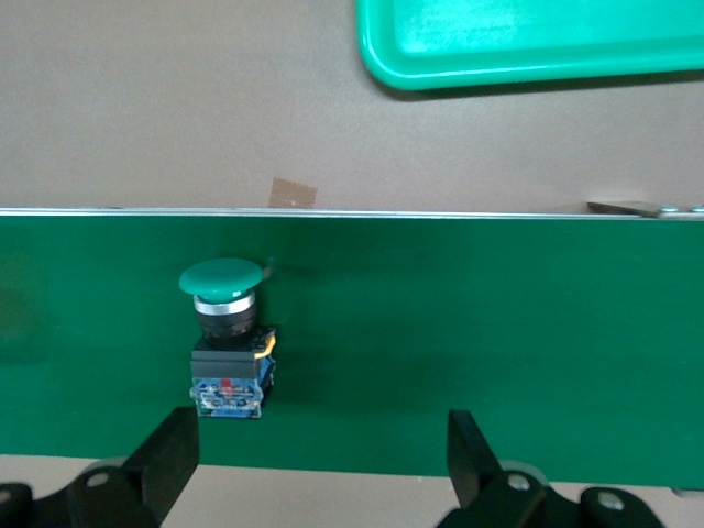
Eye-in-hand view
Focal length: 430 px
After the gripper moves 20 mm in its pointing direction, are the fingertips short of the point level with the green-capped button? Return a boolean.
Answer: true
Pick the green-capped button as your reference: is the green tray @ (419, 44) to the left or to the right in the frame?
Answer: right
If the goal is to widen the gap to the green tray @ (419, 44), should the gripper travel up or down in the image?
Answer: down
